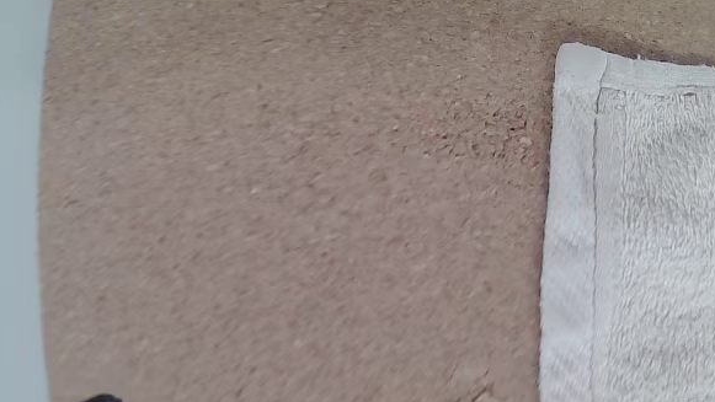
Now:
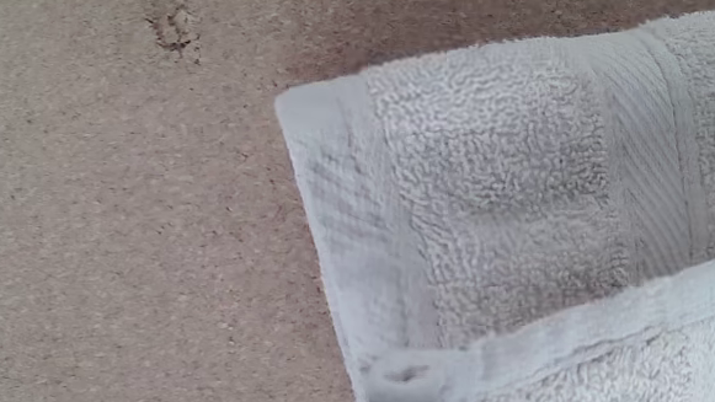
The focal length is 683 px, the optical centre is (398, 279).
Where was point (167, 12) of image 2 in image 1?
[471, 394]
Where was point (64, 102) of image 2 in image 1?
out of view
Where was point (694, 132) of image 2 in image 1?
out of view
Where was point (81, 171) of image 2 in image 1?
out of view
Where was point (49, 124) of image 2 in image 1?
out of view
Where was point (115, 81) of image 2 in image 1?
out of view
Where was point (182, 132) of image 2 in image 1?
out of view
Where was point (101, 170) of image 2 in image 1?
out of view
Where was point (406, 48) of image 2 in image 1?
out of view
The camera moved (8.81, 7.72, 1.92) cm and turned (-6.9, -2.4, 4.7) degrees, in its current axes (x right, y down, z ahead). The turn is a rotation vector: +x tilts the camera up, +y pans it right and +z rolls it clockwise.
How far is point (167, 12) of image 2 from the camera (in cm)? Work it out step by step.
Match in image 1: (471, 394)
Lens distortion: too large to triangulate
Depth by eye ≈ 15.6 cm
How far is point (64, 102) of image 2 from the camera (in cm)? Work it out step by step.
Match in image 1: out of view, so can't triangulate
Depth by eye ≈ 15.7 cm
